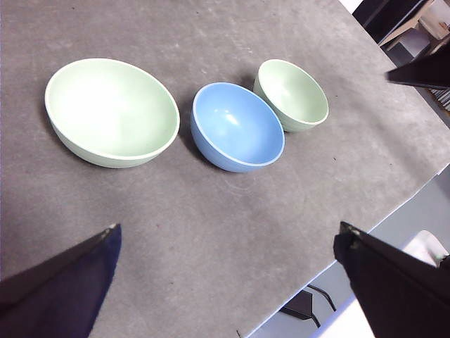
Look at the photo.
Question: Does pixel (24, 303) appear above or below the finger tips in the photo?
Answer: below

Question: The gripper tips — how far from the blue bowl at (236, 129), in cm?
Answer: 36.4 cm

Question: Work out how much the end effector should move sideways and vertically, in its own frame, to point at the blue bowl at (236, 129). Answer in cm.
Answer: right: 0.8 cm, then down: 4.0 cm

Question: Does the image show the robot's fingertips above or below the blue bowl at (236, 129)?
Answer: below

